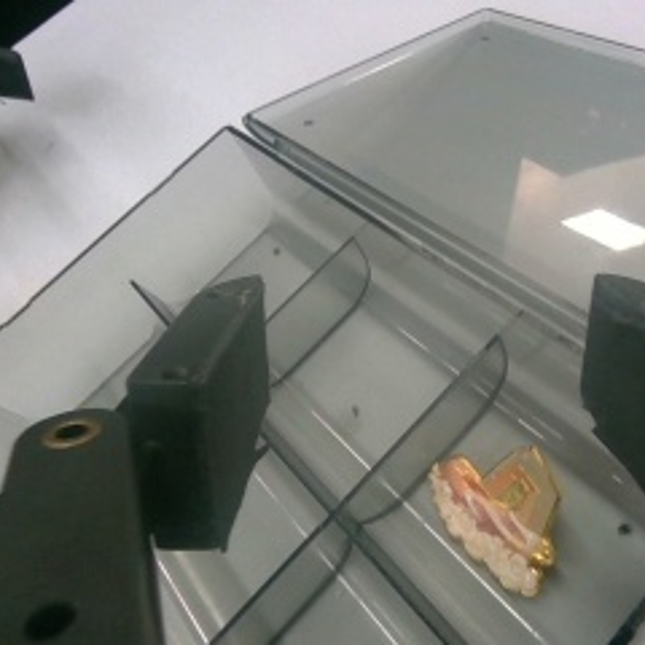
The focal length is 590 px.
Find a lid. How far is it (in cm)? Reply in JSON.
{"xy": [560, 154], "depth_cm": 20.2}
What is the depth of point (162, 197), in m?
0.191
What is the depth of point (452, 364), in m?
0.173
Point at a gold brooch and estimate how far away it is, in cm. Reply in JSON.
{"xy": [495, 506], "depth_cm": 13.9}
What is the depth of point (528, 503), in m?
0.135
